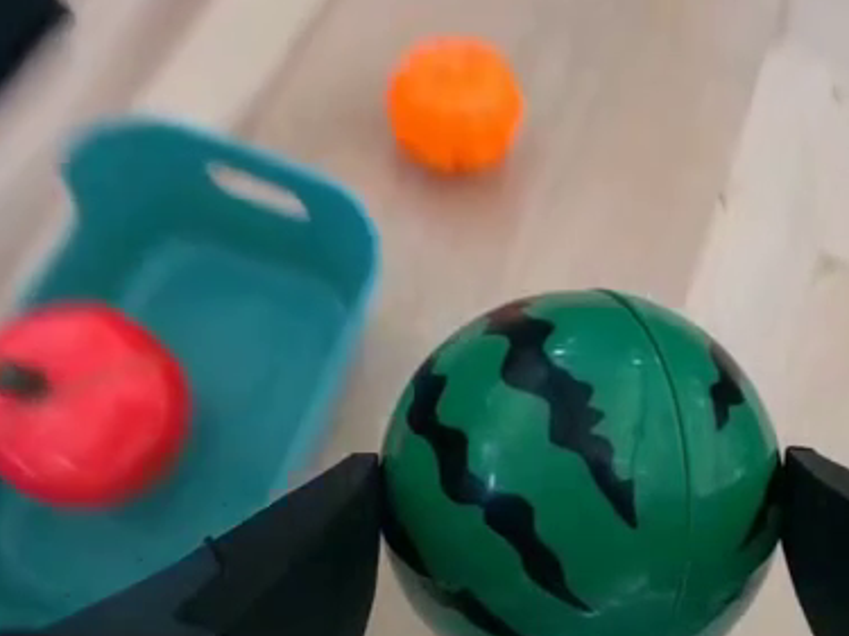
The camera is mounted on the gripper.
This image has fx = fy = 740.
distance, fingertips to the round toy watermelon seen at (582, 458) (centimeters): 2.3
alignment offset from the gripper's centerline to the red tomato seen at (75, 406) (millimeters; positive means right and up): [-125, -25]
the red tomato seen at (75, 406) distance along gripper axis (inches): 3.2
